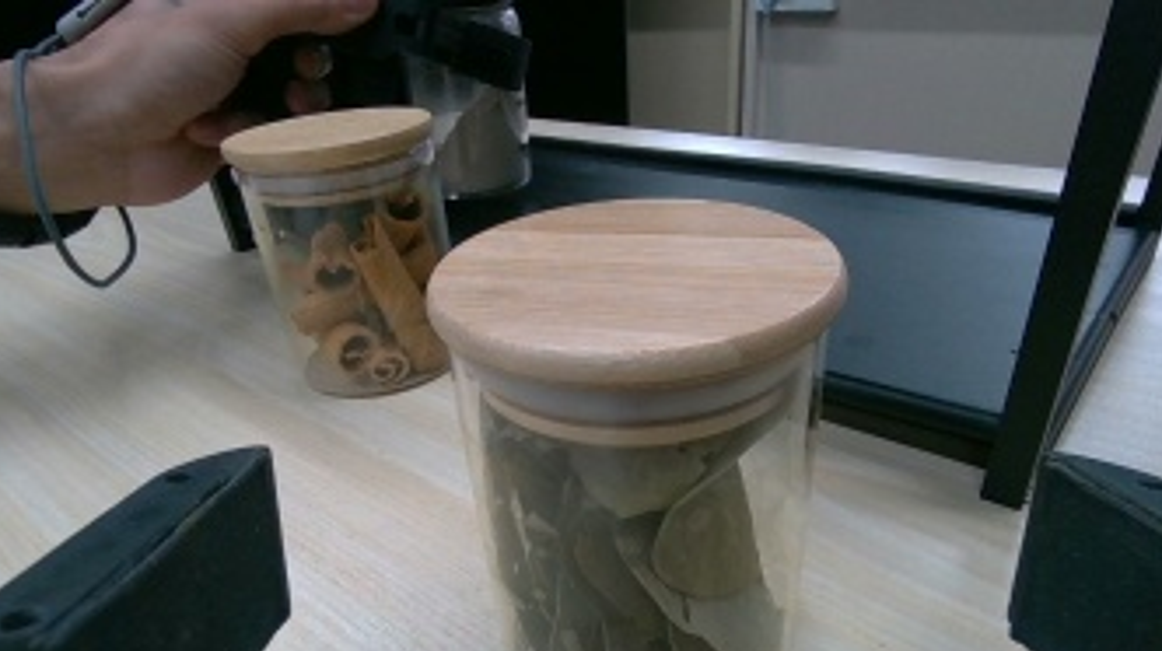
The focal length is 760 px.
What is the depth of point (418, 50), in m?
0.340
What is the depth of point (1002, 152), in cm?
146.5
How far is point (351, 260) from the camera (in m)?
0.238
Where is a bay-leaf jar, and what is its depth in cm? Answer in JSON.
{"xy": [631, 316], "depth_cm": 11.0}
